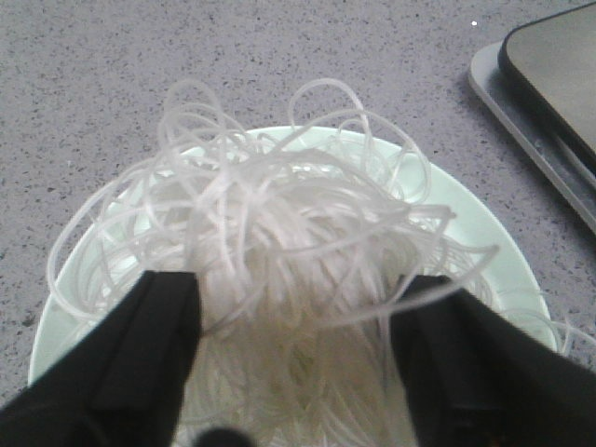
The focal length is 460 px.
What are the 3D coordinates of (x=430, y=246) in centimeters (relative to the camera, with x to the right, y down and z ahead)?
(3.8, 1.3, 13.3)

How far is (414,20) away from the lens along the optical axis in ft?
0.908

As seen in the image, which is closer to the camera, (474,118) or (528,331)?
(528,331)

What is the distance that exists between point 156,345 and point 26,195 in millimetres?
173

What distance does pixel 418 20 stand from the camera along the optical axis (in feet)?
0.907

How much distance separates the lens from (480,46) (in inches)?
10.33

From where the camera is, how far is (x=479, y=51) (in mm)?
232

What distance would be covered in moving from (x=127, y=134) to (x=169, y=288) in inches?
6.17

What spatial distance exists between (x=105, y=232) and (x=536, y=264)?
0.178 metres

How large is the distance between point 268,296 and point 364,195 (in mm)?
41

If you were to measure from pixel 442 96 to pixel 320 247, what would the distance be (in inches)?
6.24

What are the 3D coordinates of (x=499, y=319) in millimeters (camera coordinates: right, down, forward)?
(39, 22, 88)

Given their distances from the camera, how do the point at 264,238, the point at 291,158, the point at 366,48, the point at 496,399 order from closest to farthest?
the point at 496,399 < the point at 264,238 < the point at 291,158 < the point at 366,48

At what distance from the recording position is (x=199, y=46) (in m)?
0.271

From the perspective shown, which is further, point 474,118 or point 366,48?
point 366,48

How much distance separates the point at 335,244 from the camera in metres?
0.121

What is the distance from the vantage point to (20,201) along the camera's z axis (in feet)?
0.716

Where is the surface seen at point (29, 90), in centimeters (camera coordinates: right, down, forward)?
(-15.0, -6.2, 25.6)

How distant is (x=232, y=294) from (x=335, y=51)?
187mm

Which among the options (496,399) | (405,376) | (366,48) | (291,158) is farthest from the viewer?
(366,48)

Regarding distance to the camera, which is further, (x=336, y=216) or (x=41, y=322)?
(x=41, y=322)

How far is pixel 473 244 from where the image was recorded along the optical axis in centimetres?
18.2

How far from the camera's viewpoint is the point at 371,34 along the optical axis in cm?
27.2
